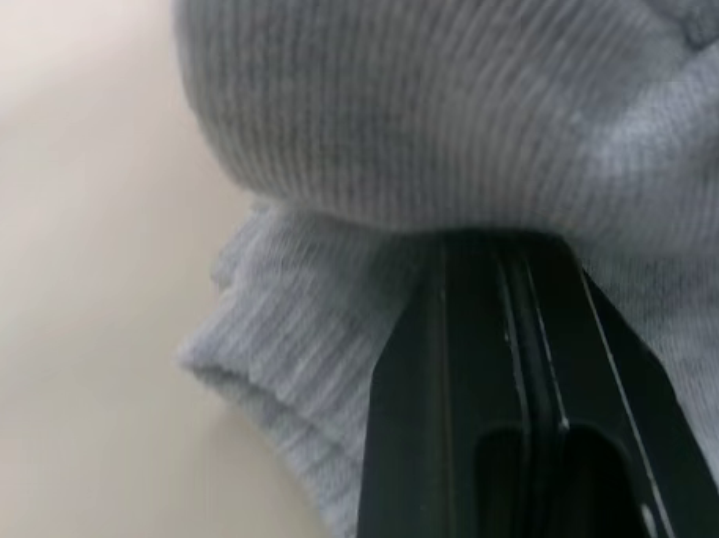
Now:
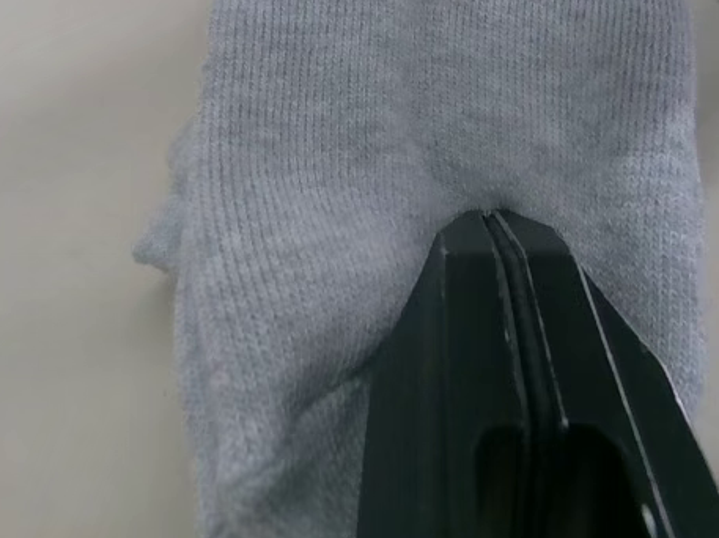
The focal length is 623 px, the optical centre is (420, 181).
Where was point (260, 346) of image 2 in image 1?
moved
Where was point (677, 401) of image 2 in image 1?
on the gripper
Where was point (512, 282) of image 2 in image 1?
on the gripper
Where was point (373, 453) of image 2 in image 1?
on the gripper
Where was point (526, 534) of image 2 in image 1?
on the gripper
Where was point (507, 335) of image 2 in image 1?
on the gripper
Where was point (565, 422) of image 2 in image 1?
on the gripper
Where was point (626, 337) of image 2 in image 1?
on the gripper
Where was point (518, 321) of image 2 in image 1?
on the gripper
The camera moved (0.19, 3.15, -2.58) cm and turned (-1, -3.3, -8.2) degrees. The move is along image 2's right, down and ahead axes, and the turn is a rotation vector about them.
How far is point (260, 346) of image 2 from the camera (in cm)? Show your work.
In image 1: it moved, so can't triangulate
Depth by eye ≈ 7.2 cm
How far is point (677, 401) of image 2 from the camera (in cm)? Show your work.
In image 1: it moves with the camera, so can't triangulate
Depth by eye ≈ 6.0 cm
